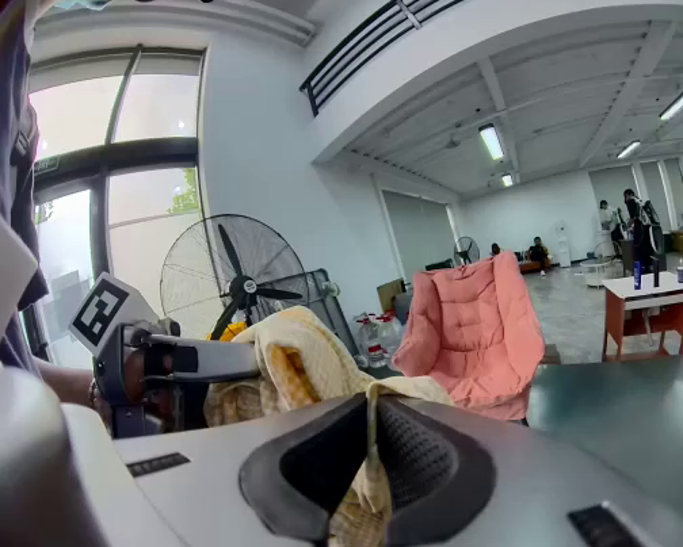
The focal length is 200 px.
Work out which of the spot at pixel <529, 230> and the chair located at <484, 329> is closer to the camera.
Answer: the chair located at <484, 329>
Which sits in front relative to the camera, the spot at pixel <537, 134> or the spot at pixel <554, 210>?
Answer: the spot at pixel <537, 134>
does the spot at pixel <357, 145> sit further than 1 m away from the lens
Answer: yes
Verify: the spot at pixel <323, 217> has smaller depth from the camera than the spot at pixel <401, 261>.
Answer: yes
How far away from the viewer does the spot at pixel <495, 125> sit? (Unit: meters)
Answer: approx. 1.85 m
